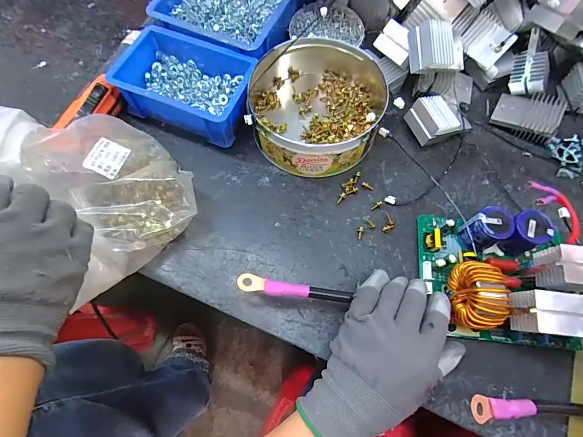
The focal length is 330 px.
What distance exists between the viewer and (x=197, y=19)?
42.1 centimetres

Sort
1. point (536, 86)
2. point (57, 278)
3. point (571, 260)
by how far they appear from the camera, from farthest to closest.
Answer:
point (536, 86) → point (571, 260) → point (57, 278)

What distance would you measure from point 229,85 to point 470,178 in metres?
0.305

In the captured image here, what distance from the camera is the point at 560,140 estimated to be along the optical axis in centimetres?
39.2

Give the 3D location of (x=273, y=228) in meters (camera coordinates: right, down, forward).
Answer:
(-0.020, 0.011, 0.356)

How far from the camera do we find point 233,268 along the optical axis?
340 mm

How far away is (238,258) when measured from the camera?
1.128 ft

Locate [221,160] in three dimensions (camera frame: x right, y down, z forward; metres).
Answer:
(-0.082, -0.068, 0.386)

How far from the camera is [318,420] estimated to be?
265mm

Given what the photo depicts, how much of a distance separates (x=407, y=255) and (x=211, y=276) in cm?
20.5

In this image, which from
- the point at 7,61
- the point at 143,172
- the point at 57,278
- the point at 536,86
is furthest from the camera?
the point at 7,61

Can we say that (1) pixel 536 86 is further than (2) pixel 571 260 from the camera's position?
Yes

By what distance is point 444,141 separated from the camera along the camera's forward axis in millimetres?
399

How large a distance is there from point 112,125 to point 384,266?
0.318 meters

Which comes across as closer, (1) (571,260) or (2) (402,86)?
(1) (571,260)

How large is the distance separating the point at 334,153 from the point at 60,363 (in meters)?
0.375

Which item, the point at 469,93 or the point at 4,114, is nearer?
the point at 4,114

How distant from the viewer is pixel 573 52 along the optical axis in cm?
40.4

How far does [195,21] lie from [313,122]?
205 millimetres

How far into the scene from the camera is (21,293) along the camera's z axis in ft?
0.722

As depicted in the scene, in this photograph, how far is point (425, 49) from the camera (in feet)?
1.178

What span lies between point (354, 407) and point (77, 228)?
0.264 m

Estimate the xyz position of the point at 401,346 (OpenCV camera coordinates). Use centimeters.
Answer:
(8.7, 10.1, 25.8)
